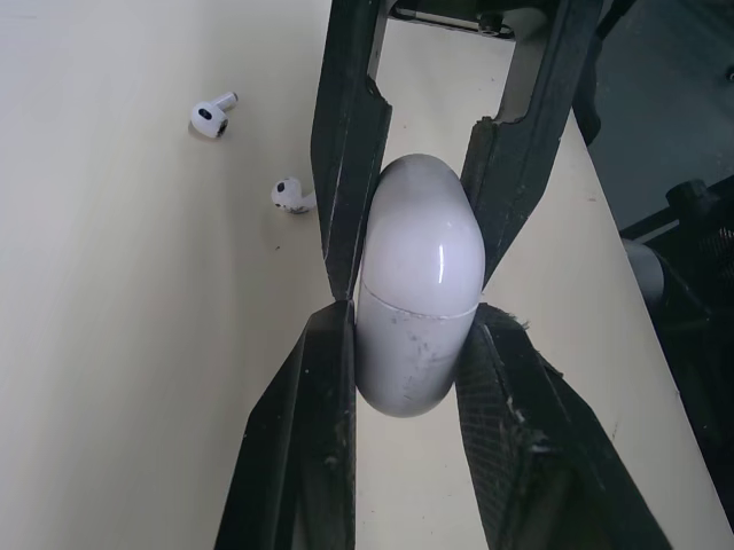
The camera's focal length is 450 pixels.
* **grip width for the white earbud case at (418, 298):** 0.019 m
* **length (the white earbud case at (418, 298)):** 0.050 m
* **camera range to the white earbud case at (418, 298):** 0.069 m
